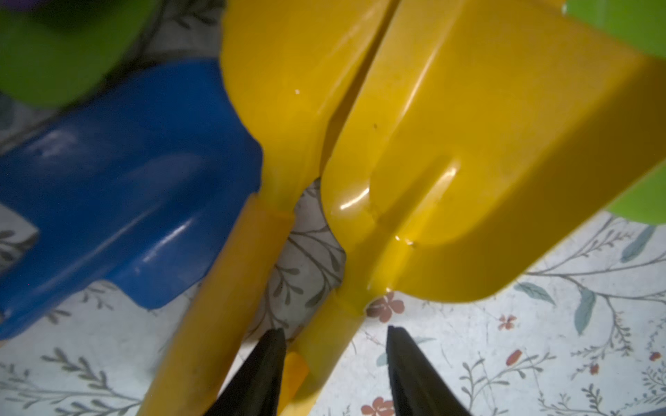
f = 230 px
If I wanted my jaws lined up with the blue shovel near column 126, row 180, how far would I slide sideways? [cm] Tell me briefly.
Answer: Maybe 6.2 cm to the left.
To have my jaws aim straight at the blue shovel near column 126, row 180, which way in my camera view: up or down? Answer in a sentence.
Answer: I'd say up.
